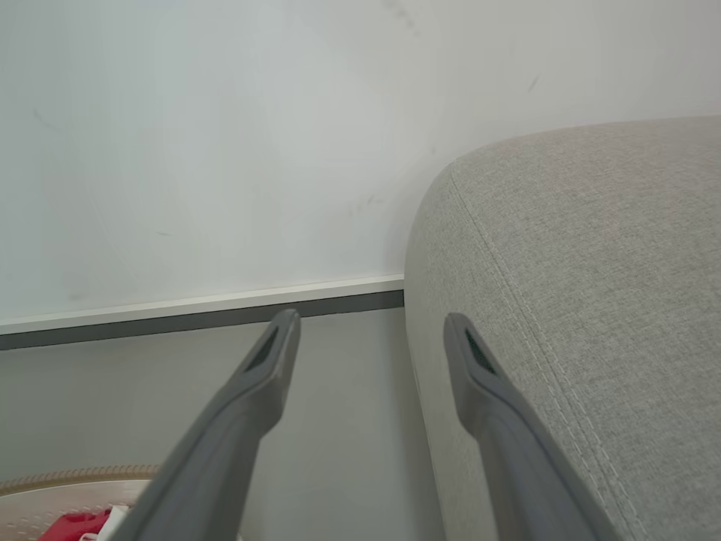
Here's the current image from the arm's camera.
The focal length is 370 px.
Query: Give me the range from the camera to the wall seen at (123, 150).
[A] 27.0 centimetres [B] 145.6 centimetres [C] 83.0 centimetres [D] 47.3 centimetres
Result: D
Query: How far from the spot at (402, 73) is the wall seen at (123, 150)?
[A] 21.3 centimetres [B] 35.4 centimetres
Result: B
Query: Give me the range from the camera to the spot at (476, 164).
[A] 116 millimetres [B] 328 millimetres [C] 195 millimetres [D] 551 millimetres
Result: B
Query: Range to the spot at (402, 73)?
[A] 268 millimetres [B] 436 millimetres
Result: B
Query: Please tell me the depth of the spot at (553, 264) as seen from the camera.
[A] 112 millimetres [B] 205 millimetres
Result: B
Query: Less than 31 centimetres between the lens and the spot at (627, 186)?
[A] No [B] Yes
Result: B
